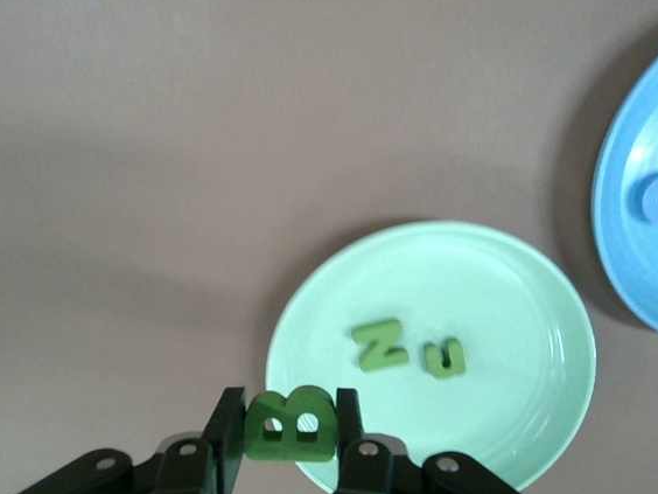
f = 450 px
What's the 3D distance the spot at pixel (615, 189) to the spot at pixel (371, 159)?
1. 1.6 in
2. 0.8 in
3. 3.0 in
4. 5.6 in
4.
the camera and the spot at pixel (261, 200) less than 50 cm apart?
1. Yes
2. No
1.
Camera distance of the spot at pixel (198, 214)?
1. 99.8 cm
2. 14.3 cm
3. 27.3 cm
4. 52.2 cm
3.
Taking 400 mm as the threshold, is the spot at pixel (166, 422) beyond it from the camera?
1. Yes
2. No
2.
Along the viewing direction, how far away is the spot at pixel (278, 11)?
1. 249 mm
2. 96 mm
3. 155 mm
1.
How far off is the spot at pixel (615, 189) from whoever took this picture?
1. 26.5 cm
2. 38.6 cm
1.
